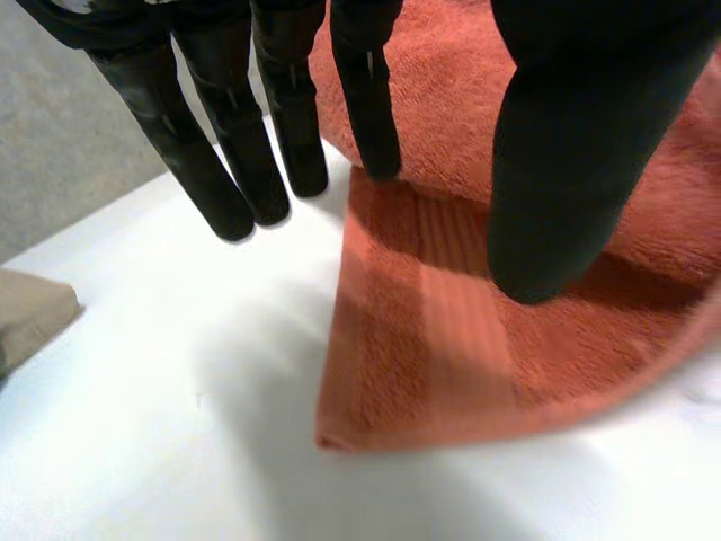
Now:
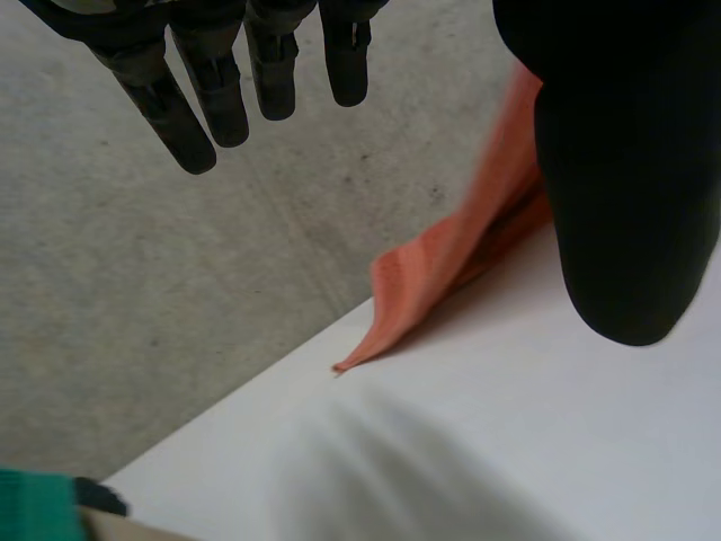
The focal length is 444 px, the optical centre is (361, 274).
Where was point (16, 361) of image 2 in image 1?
out of view
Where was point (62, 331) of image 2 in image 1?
out of view
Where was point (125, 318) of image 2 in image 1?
out of view
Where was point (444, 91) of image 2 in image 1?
out of view
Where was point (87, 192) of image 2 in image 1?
out of view
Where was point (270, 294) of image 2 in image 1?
[109, 135]
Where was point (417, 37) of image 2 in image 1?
out of view
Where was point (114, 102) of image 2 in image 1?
out of view
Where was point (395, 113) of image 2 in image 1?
out of view
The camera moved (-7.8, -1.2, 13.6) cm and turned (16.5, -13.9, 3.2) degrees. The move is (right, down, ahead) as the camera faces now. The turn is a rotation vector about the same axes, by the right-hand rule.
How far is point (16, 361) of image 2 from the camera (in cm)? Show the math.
Match in image 1: out of view, so can't triangulate
Depth ≈ 46.0 cm
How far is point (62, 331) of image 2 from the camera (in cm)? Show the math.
Match in image 1: out of view, so can't triangulate
Depth ≈ 47.5 cm
